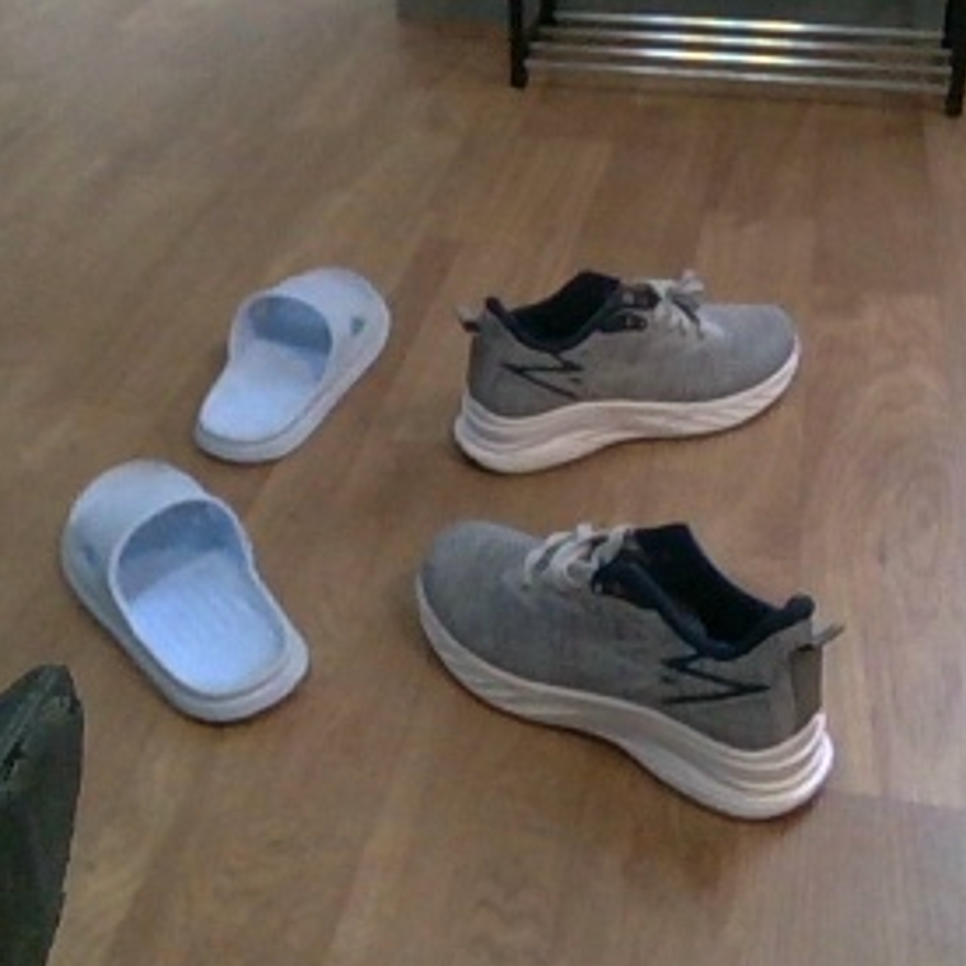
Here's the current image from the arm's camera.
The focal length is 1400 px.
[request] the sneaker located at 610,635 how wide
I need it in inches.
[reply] 4.7 in
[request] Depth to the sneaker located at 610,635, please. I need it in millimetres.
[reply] 758 mm
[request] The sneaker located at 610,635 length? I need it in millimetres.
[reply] 254 mm
